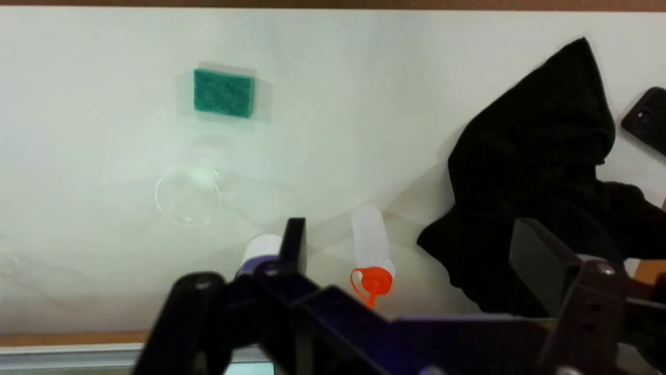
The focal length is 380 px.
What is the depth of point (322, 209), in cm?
66.1
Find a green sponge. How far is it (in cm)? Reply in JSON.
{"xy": [223, 94], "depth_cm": 55.9}
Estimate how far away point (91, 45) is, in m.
0.543
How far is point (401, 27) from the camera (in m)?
0.545
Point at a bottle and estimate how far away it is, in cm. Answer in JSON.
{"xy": [369, 236], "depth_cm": 56.7}
